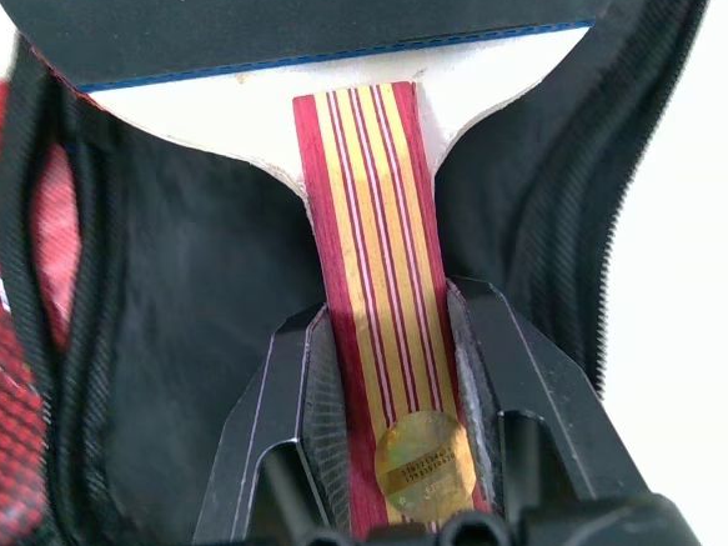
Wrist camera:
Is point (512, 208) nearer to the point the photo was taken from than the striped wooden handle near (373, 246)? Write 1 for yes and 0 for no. 0
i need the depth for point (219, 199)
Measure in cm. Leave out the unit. 11.9
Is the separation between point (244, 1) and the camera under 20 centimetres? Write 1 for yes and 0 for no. 1
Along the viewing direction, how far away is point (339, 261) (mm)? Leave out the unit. 93
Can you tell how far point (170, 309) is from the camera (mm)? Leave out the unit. 119
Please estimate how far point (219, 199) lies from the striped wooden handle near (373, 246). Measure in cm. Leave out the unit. 4.7
